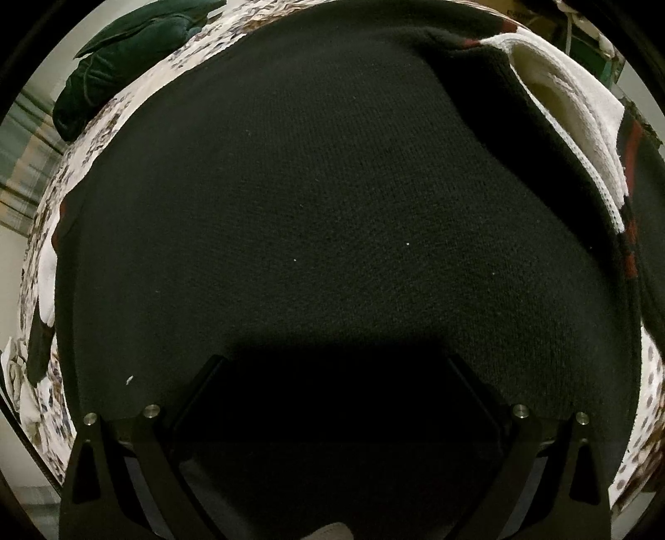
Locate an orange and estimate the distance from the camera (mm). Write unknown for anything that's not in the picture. unknown
What's the camera's distance to the spot at pixel (252, 139)? [mm] Answer in a sentence. The spot at pixel (252, 139) sits about 139 millimeters away.
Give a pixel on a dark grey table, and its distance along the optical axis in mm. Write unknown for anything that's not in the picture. unknown
Locate the black knit garment and estimate the distance from the camera (mm). Write unknown for anything that's not in the picture. (316, 200), 118 millimeters
